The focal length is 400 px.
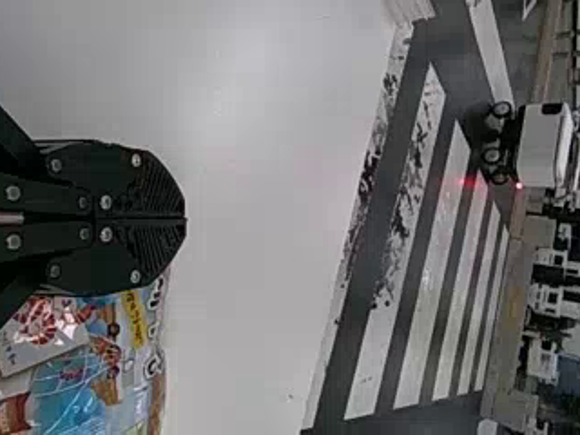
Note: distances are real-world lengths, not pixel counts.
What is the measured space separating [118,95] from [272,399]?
290mm

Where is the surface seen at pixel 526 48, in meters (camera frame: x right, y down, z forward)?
(3.221, -2.312, 5.175)

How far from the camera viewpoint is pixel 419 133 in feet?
8.287

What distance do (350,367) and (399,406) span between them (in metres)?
0.971

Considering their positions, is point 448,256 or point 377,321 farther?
point 448,256

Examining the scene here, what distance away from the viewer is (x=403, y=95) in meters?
2.267

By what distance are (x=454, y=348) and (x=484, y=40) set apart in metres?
2.936

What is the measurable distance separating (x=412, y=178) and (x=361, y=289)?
0.857m

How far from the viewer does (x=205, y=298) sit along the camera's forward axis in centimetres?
29.3

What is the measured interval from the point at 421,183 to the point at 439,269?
2.913 feet

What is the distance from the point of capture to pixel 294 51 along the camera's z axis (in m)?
0.343

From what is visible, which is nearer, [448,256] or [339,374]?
[339,374]

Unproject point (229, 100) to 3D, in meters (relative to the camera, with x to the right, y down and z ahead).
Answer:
(-0.045, -0.086, 0.292)

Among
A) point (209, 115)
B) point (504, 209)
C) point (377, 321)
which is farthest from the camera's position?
point (504, 209)

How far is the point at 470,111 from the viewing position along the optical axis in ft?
11.138

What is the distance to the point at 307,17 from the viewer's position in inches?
13.82

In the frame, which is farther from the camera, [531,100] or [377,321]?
[531,100]

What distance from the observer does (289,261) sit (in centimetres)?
36.7

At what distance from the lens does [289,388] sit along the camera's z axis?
388 mm

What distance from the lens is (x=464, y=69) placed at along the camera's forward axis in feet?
10.302

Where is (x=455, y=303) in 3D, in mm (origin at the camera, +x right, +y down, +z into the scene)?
(1576, 820, 3669)

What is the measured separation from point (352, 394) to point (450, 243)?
1.723 meters

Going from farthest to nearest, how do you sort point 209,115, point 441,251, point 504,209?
1. point 504,209
2. point 441,251
3. point 209,115
